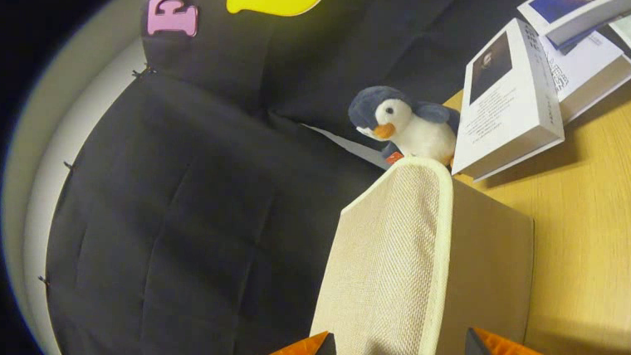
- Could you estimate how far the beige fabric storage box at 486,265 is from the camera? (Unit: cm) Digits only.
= 17.8
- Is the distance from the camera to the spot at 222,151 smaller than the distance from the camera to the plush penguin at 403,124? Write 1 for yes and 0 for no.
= 0
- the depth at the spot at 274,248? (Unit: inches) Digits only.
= 39.3
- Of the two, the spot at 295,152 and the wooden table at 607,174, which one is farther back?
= spot at 295,152
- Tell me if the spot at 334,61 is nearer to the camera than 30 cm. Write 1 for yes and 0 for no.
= 0
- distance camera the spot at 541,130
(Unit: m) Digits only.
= 0.180
